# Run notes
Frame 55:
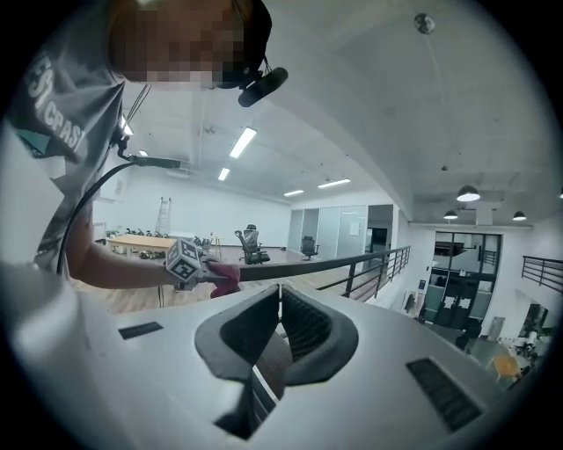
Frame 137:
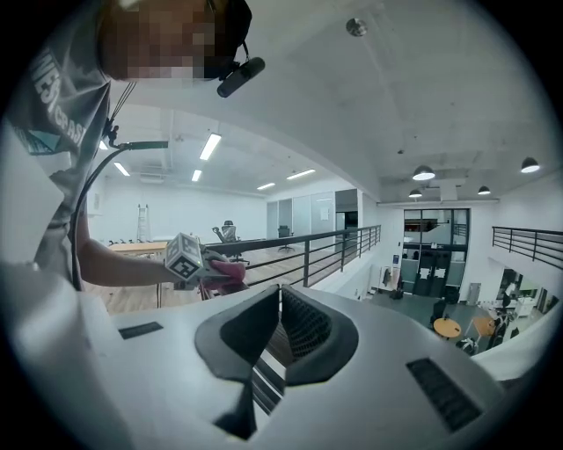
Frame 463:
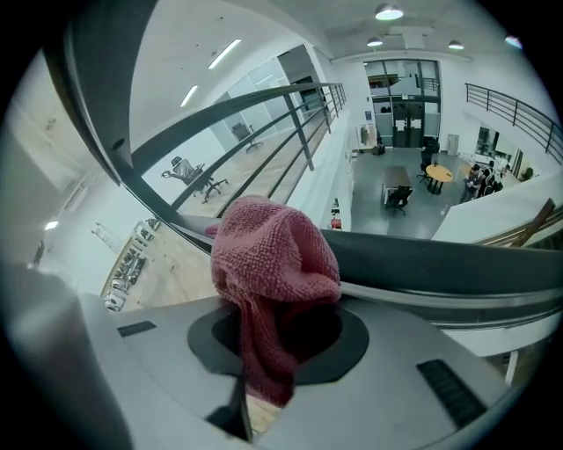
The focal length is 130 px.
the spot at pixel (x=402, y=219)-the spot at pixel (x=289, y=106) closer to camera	The spot at pixel (x=289, y=106)
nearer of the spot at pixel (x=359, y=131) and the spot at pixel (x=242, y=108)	The spot at pixel (x=242, y=108)
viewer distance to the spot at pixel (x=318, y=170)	59.3 inches
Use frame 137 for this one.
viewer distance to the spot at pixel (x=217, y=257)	14.9 inches
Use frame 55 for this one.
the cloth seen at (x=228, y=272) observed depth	14.9 inches
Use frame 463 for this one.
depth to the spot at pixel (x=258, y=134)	31.0 inches
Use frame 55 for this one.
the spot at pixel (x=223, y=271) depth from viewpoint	14.7 inches
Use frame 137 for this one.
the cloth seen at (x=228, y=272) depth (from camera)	13.9 inches
